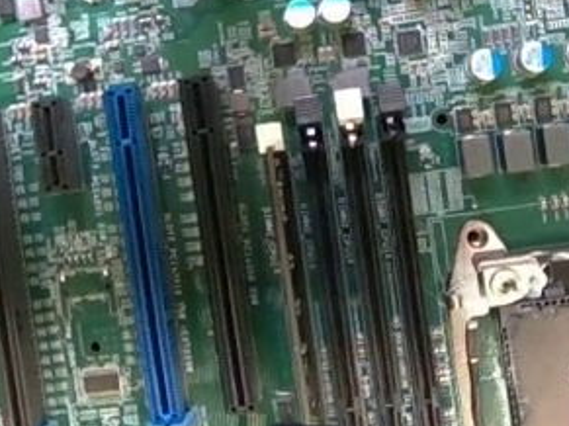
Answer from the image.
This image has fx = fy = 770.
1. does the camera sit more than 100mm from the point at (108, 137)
yep
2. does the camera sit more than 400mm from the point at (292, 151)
nope
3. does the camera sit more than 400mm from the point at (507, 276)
nope
